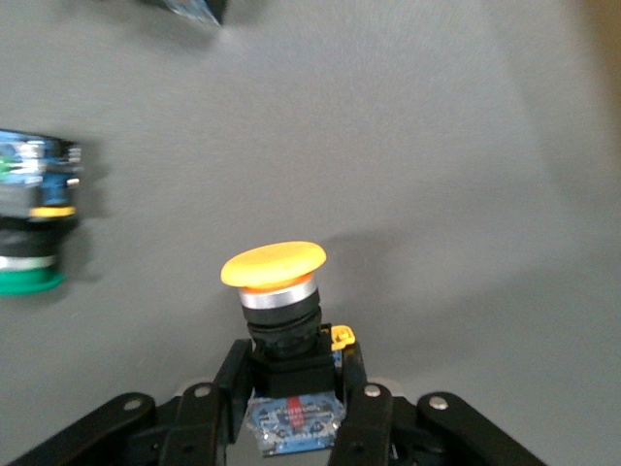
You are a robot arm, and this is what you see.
At what distance from the camera does the point at [136, 31] appear?
A. 0.262 m
B. 0.185 m

B

Now determine: the point at [77, 370] or the orange-yellow cap at [274, 264], which is farther from the camera?
A. the orange-yellow cap at [274, 264]
B. the point at [77, 370]

B

What's the camera's distance to the point at [110, 367]?
A. 0.213 m
B. 0.552 m
C. 0.343 m

A

the depth at the point at [322, 116]?
A. 0.023 m
B. 0.094 m
C. 0.047 m
D. 0.190 m

D

How far is the orange-yellow cap at [274, 264] to the point at [110, 367]?
A. 0.219 m
B. 0.323 m
C. 0.149 m

C

Depth order question: does the point at [397, 411] come after the point at [340, 169] going away from the camera?
A. Yes
B. No

B

